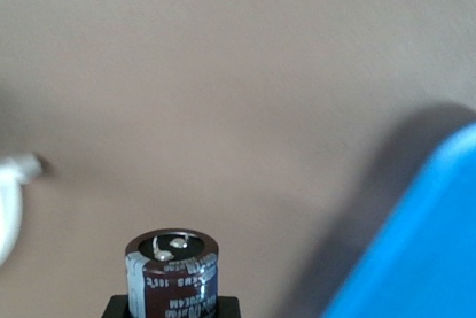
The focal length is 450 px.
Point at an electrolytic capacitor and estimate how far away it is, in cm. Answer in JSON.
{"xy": [173, 308], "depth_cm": 13.7}
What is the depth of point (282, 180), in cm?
27.9
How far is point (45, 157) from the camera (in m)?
0.283
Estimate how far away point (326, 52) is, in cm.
25.3
